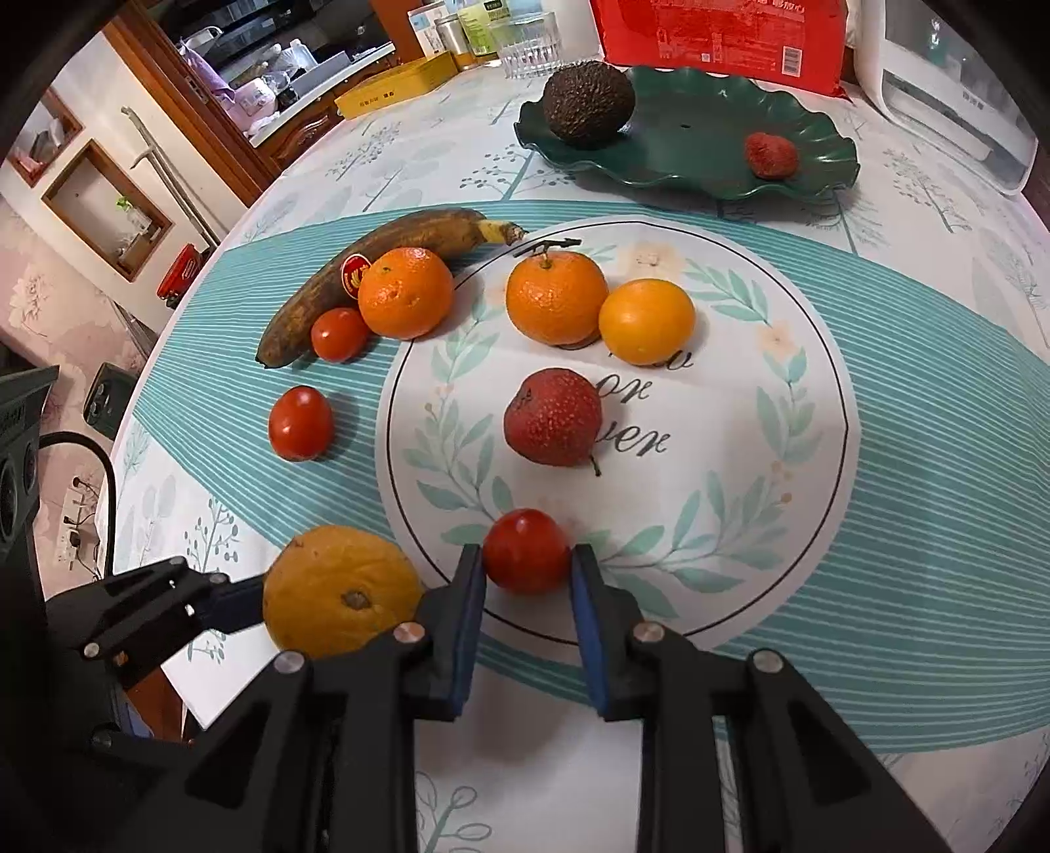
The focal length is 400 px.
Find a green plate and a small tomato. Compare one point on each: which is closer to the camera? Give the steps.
Green plate: at (696, 151), depth ≈ 18.6 cm
Small tomato: at (527, 552), depth ≈ 11.1 cm
Comparison: 11.1 < 18.6
Answer: small tomato
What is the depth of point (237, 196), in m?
0.839
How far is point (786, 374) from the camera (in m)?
0.133
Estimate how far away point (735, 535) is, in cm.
11.9
